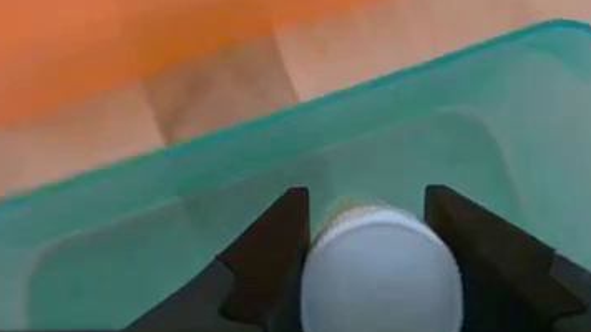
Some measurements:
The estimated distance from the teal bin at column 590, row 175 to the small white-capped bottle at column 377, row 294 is 14.3 centimeters.
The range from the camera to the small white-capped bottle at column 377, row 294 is 7.7 centimeters.
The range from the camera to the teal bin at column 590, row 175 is 18.5 centimeters.
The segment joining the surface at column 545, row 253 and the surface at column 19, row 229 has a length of 15.5 centimeters.
